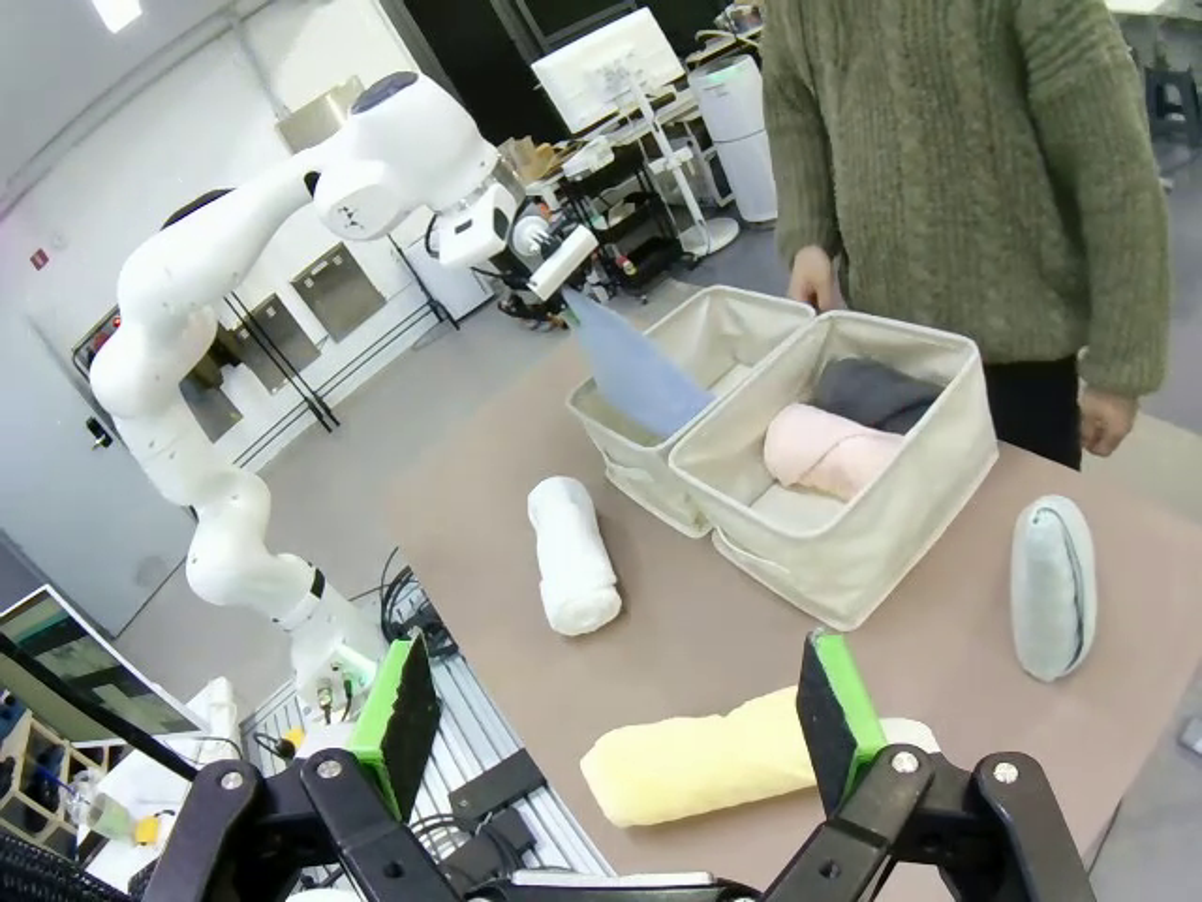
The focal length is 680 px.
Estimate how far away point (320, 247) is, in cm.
395.0
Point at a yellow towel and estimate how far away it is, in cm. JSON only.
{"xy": [678, 769], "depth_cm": 51.2}
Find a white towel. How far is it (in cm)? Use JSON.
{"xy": [583, 602], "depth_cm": 71.7}
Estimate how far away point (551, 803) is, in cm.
77.4
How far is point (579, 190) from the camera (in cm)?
314.8
